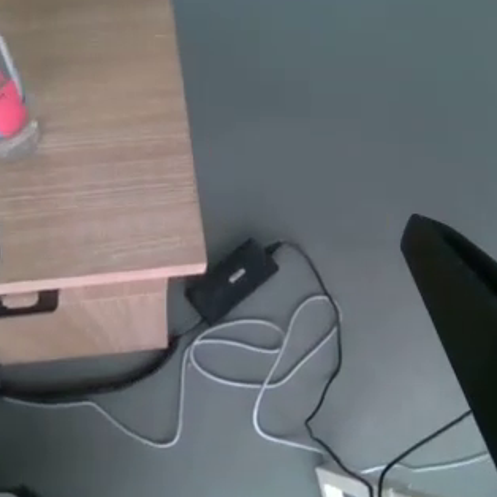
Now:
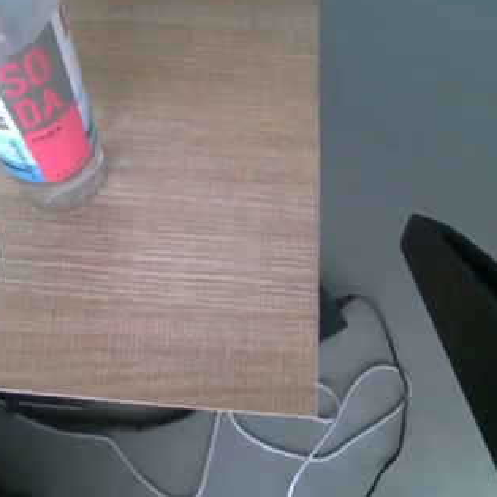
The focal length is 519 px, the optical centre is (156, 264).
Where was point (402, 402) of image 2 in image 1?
[336, 325]
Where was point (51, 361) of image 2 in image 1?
[24, 261]
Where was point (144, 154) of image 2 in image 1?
[65, 117]
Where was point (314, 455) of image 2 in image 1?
[268, 382]
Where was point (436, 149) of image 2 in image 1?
[328, 110]
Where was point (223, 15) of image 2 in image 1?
[106, 15]
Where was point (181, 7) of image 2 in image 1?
[75, 14]
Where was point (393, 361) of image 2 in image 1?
[322, 291]
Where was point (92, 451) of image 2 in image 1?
[79, 416]
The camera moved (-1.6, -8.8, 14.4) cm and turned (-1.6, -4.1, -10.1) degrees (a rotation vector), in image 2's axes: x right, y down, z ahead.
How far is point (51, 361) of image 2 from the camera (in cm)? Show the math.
Same point in image 1: (24, 261)
Lens distortion: small
Corrected for the turn = (24, 261) rotated by (1.6, 4.1, 10.1) degrees = (66, 227)
Shift in y = 227 − 361 = -134 px
Pixels from centre = 227 − 264 = -37 px
Depth = (focal length × move down − pixels from centre × move ahead) ÷ shift = (519 × (-8.8) − (-37) × 14.4) ÷ (-134) = (-4567.2 − (-532.8)) ÷ (-134) = -4034.4 ÷ (-134) = 30.1 cm
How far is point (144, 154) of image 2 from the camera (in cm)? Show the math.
Same point in image 1: (65, 117)
Lens distortion: small
Corrected for the turn = (65, 117) rotated by (1.6, 4.1, 10.1) degrees = (130, 92)
Shift in y = 92 − 154 = -62 px
Pixels from centre = 92 − 264 = -172 px
Depth = (focal length × move down − pixels from centre × move ahead) ÷ shift = (519 × (-8.8) − (-172) × 14.4) ÷ (-62) = (-4567.2 − (-2476.8)) ÷ (-62) = -2090.4 ÷ (-62) = 33.7 cm
